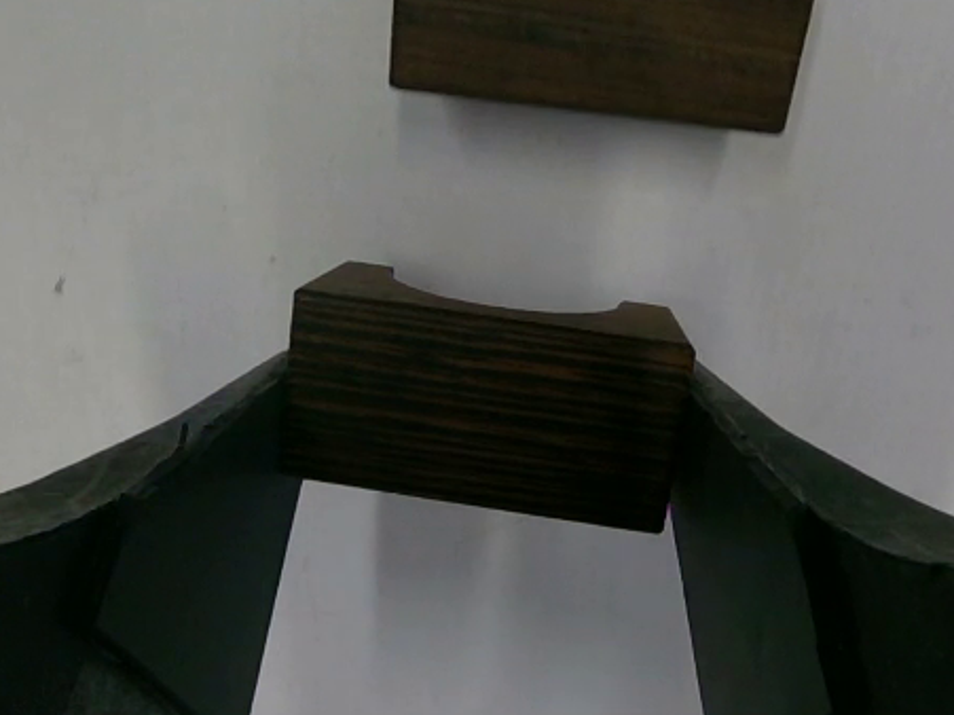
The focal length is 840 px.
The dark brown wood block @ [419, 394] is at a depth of 4.8 inches.
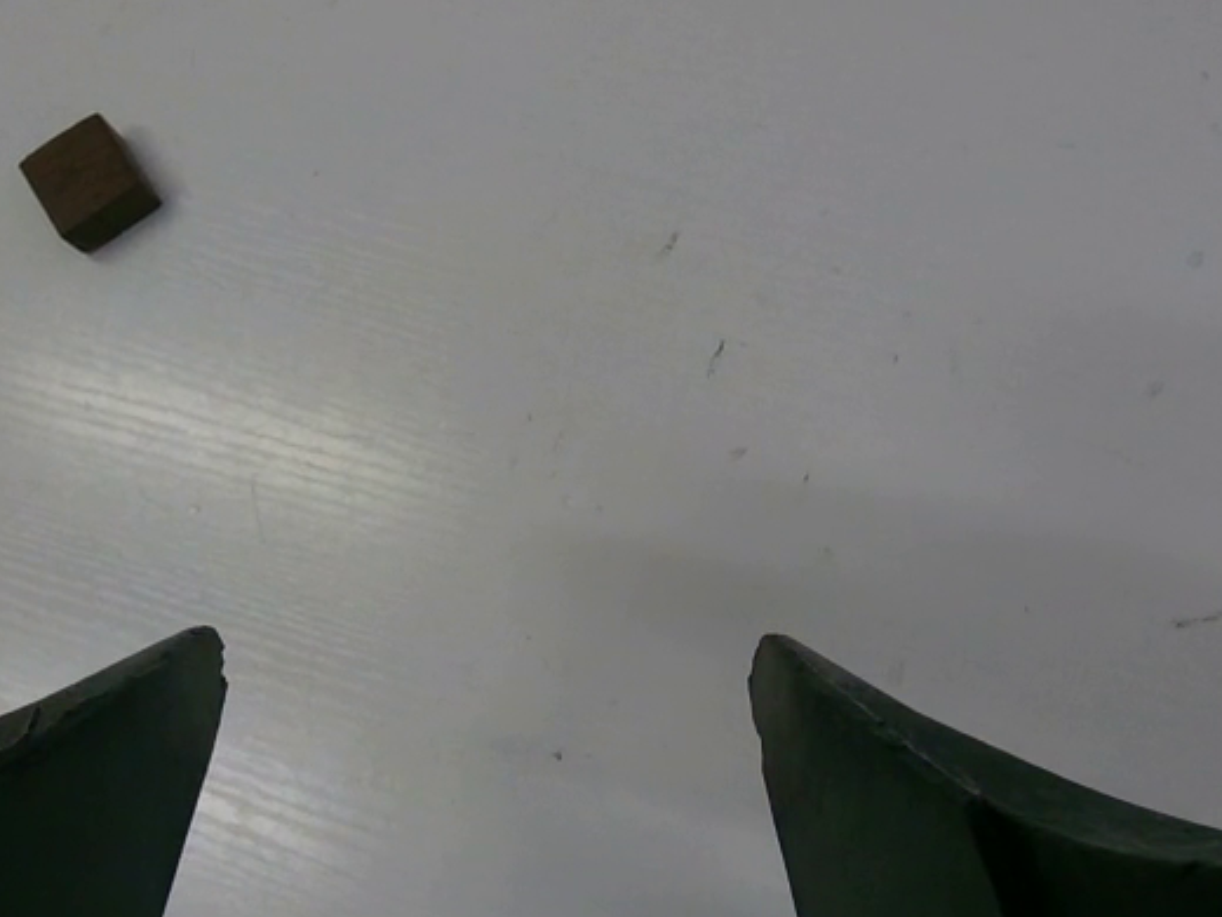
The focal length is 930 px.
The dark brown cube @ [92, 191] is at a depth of 10.7 inches.
